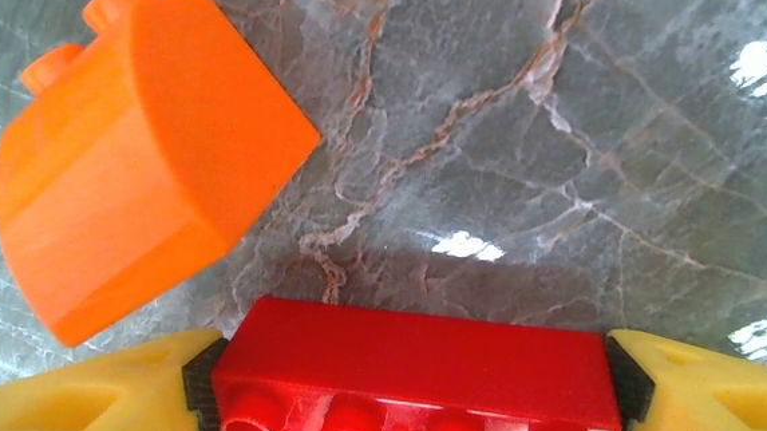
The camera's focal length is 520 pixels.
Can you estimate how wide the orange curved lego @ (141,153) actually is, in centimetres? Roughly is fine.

4 cm.

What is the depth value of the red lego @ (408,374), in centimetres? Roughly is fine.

8 cm.

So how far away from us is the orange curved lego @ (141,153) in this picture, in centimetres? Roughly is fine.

6 cm.

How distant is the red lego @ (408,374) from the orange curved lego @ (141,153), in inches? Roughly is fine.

2 in.

